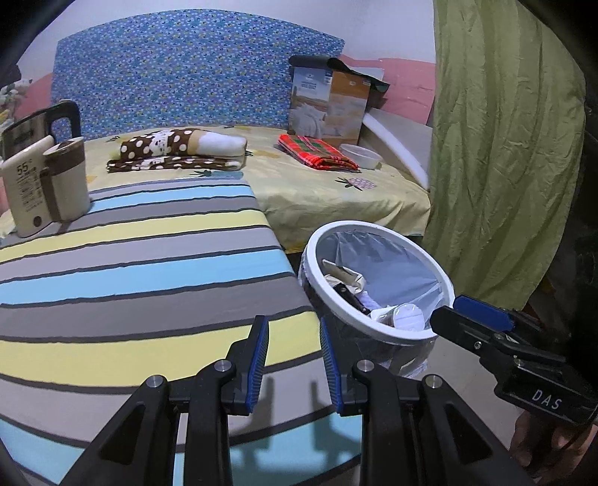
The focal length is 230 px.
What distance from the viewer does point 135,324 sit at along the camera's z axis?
6.82 inches

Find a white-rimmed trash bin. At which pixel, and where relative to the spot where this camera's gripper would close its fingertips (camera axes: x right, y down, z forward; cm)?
(374,225), offset (14.2, -10.1, 27.2)

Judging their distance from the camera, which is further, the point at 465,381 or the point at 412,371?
the point at 465,381

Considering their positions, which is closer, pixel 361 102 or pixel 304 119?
pixel 361 102

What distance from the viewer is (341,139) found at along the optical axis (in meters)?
1.211

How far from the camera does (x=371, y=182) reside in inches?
34.68

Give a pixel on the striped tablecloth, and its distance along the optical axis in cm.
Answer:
(150, 261), 23.7 cm

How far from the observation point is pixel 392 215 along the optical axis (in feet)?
2.676

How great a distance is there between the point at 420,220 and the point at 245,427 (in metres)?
0.974

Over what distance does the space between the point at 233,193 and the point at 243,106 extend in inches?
46.44

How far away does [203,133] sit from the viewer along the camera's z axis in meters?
0.636

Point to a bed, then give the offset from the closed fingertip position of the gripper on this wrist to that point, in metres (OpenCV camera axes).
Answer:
(318,194), offset (0.065, -0.240, 0.545)

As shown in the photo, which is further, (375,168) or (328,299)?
(375,168)

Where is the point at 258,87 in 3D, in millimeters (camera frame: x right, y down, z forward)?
(-239, -1099, 1132)

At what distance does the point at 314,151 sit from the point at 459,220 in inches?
28.42

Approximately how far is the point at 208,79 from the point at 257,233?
4.280ft

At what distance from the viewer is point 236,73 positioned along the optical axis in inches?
39.65

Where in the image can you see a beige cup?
[67,179]

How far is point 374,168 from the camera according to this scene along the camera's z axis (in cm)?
111.9

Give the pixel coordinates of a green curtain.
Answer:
[505,149]

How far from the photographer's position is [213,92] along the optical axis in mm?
1040

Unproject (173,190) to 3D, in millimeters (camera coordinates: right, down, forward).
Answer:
(-233, -136, 376)
